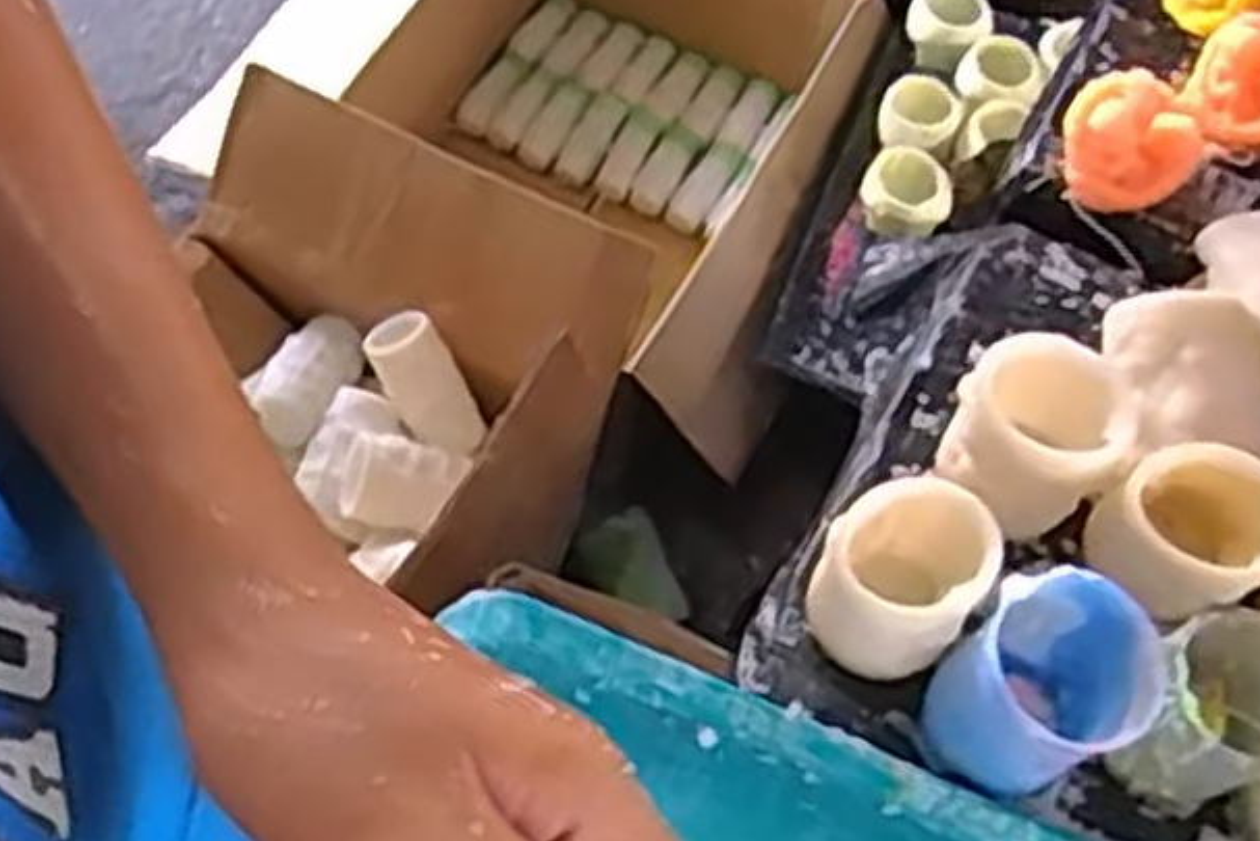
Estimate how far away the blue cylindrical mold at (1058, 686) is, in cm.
64.8
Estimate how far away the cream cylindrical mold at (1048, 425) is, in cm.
69.9
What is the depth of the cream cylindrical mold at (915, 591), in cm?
67.1
